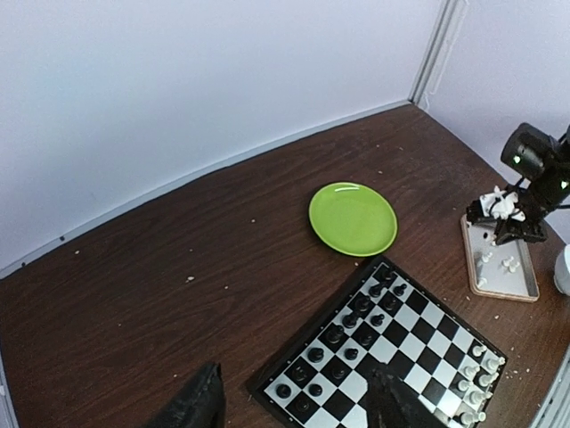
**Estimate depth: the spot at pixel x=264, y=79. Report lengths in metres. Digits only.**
0.494

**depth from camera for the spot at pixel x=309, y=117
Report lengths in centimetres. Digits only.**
63.8

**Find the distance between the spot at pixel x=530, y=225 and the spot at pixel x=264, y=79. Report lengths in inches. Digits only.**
20.3

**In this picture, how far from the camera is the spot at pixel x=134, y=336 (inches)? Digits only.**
13.9

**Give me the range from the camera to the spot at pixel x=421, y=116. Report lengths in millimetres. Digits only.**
748

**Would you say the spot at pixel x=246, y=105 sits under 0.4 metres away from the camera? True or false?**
false

